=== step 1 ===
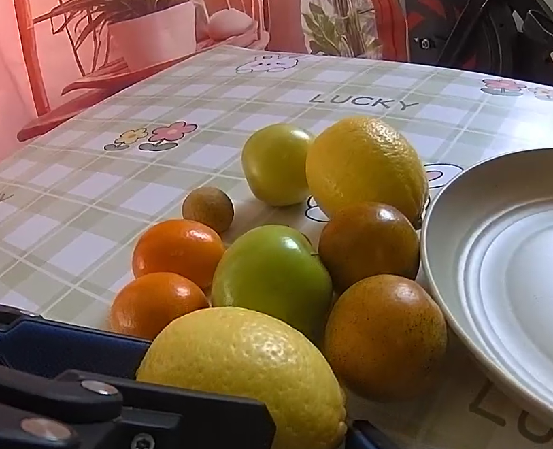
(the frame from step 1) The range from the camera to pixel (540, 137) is 327 millimetres.
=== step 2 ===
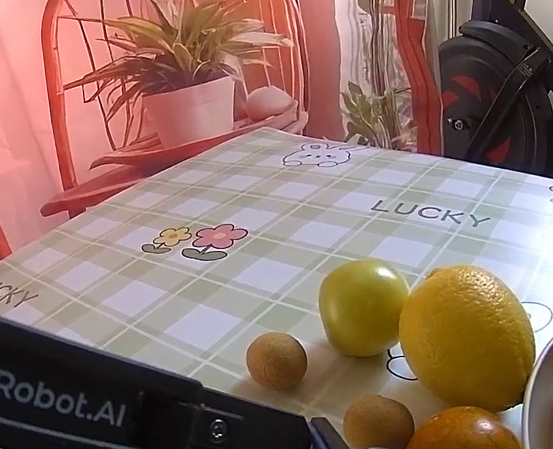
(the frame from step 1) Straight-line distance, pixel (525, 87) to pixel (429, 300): 347 millimetres.
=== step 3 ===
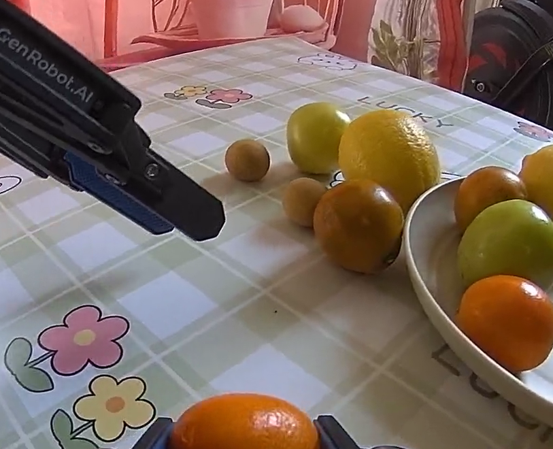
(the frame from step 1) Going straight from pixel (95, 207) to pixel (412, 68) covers 332 millimetres.
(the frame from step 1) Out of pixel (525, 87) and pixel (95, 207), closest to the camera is pixel (95, 207).
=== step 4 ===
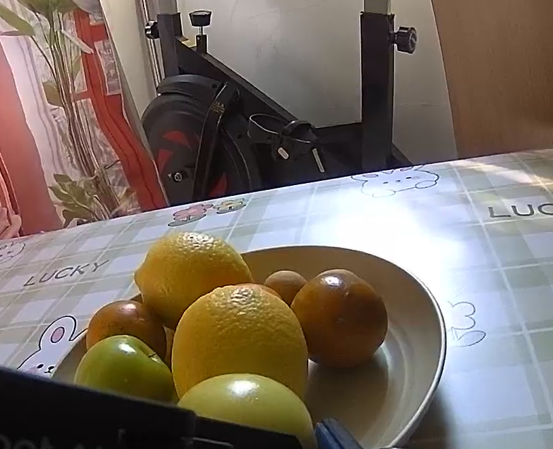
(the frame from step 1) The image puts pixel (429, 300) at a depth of 163 millimetres.
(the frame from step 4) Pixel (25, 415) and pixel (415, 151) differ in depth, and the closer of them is pixel (25, 415).
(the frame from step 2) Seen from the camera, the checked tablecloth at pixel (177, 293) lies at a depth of 321 millimetres.
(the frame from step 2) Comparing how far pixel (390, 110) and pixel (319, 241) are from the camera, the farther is pixel (390, 110).
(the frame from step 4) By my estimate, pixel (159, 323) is 258 millimetres from the camera.
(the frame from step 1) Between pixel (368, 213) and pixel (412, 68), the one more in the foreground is pixel (368, 213).
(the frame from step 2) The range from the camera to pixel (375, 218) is 380 millimetres.
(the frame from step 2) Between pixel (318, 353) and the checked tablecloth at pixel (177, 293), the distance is 113 millimetres.
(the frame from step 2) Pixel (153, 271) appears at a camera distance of 351 millimetres.
